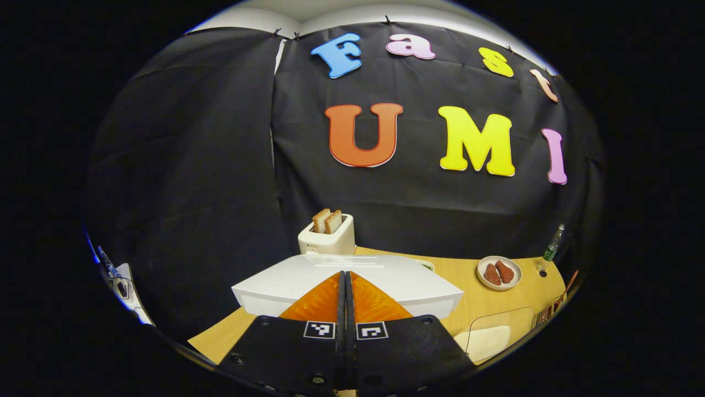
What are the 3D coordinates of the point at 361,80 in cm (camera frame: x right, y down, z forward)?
(3.7, -58.6, 57.3)

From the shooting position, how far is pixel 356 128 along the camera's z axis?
0.644 metres

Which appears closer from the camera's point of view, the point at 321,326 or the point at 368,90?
the point at 321,326

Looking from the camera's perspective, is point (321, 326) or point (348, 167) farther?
point (348, 167)

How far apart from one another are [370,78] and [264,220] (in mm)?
844

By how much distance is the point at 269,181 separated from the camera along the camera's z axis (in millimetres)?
715

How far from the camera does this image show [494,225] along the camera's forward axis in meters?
0.568

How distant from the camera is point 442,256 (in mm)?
679

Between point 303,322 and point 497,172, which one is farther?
point 497,172

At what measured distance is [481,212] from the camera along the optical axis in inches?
22.81

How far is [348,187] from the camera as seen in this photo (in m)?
0.718

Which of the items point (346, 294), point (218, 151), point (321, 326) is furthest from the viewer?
point (218, 151)

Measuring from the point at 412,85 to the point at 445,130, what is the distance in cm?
24.9

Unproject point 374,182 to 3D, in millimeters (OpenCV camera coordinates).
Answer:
(84, -90, 686)

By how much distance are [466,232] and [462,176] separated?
0.268 m

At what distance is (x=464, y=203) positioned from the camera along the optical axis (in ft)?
1.974

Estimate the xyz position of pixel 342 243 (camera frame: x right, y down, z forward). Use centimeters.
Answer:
(-3.0, 13.6, 49.0)

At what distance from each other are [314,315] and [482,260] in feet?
2.120

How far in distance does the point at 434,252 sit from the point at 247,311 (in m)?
0.745

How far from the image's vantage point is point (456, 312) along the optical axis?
309 millimetres

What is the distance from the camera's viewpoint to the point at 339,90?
0.612 metres

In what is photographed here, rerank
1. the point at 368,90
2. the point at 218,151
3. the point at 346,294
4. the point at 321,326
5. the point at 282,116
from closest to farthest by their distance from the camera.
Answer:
1. the point at 321,326
2. the point at 346,294
3. the point at 218,151
4. the point at 368,90
5. the point at 282,116
